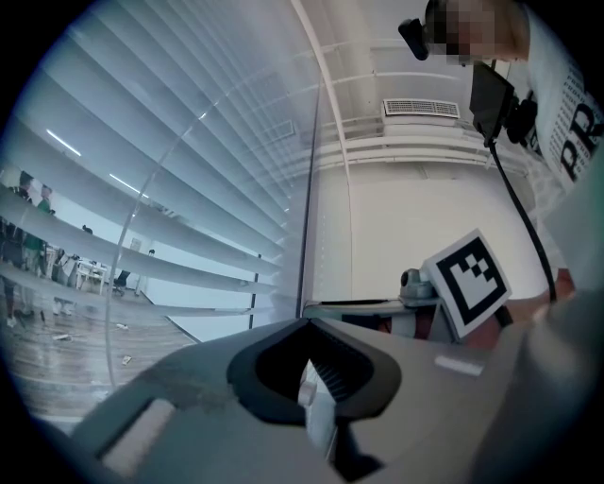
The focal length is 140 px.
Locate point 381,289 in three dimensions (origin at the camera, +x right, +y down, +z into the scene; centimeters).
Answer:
(83.9, 50.5, 139.7)

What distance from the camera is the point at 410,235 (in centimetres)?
148.0

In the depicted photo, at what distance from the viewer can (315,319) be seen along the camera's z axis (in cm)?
9.0

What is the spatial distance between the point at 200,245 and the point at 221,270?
0.031 m

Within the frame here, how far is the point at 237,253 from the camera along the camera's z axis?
124 mm

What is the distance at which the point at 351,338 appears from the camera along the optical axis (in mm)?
61

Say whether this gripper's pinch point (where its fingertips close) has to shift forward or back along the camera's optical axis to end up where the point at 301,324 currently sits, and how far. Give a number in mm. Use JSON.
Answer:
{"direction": "back", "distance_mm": 26}

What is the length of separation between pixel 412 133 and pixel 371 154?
0.614m

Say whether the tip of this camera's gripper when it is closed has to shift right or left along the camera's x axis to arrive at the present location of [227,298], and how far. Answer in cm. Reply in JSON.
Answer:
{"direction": "left", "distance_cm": 8.0}

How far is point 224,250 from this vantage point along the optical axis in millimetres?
117

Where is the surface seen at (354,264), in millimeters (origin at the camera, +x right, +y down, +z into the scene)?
(573, 241, 1575)

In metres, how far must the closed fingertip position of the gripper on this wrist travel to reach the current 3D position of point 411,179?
2.435

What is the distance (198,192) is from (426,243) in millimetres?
1999

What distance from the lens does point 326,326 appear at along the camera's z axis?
79 millimetres

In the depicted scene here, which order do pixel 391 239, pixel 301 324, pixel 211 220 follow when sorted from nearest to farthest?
1. pixel 301 324
2. pixel 211 220
3. pixel 391 239

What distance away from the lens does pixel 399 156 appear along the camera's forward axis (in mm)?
1495

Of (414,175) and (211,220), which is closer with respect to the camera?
(211,220)

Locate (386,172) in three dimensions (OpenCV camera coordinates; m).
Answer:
(1.238, -1.069, 1.852)

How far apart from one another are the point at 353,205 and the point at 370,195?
11.60 inches

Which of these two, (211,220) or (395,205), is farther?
(395,205)

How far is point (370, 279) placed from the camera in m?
1.469

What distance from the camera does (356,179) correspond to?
196.4cm

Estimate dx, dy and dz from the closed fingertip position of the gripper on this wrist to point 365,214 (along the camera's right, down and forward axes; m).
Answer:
(0.783, -0.430, 1.628)

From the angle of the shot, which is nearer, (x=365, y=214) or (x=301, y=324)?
(x=301, y=324)

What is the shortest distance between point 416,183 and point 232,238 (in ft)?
7.957

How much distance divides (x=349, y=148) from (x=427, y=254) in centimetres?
159.1

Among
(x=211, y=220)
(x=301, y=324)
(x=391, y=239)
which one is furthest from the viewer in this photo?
(x=391, y=239)
